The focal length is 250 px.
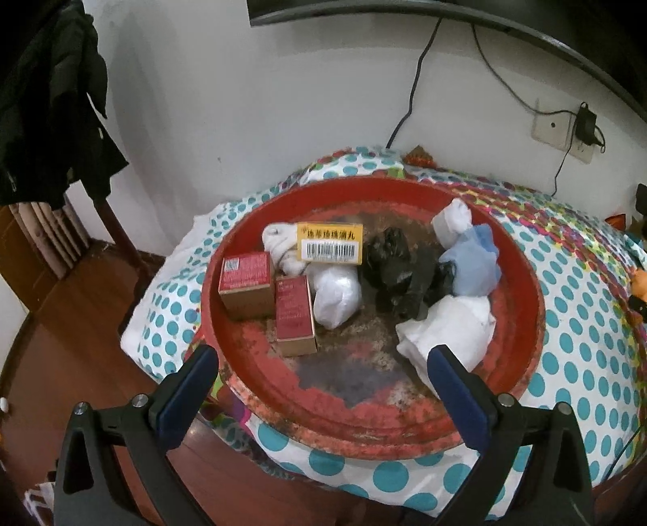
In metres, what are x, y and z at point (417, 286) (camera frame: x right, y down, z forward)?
(0.060, 0.007, 0.150)

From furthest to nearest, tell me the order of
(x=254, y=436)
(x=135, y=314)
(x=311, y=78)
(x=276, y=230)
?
(x=135, y=314)
(x=311, y=78)
(x=276, y=230)
(x=254, y=436)

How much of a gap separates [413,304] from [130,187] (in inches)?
47.35

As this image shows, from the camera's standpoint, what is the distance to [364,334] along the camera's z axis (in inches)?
8.00

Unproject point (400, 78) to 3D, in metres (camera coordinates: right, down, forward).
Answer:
(0.142, -0.354, 0.330)

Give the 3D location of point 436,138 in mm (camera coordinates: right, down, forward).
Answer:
(220, -262, 393)

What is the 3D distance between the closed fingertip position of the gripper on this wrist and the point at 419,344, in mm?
69

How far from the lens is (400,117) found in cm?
38.9

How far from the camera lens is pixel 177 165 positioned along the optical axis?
2.140ft

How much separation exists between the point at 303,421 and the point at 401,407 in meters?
0.07

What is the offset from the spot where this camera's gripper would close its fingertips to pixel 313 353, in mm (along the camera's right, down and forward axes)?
(-7, 29, 64)

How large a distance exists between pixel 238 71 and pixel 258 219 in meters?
0.42

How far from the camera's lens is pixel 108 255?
142.5 centimetres

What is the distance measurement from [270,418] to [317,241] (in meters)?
0.13

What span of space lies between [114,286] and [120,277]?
0.250 ft

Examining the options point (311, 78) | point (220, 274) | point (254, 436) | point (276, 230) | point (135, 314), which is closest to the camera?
point (254, 436)

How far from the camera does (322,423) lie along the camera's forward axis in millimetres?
153

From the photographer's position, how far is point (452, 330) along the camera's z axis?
14.8cm

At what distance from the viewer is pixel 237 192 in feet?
2.18

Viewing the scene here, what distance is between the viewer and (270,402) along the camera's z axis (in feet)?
0.53

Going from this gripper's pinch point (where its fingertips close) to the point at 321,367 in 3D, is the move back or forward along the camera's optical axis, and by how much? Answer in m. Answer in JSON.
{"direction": "forward", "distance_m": 0.056}

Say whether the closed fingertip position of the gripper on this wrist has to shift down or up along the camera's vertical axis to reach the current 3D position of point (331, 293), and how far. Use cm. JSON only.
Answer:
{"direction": "up", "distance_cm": 2.0}

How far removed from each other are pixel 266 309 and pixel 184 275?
0.31 metres

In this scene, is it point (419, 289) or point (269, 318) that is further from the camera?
point (269, 318)

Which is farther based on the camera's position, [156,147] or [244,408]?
[156,147]

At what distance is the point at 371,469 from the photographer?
0.13 meters

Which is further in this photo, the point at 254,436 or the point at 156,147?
the point at 156,147
